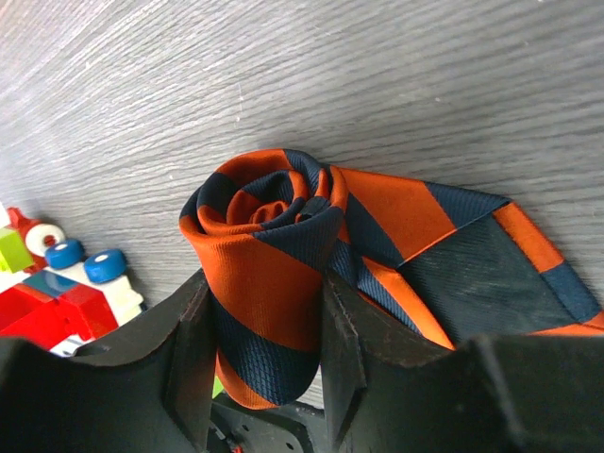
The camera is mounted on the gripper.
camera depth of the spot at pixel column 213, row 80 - 16.8 centimeters.
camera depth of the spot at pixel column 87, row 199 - 28.0 centimeters.
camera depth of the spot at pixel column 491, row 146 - 12.3 centimeters.
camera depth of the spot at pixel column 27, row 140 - 28.9 centimeters.
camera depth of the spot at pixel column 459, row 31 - 11.4 centimeters.
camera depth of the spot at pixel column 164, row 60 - 17.7 centimeters.
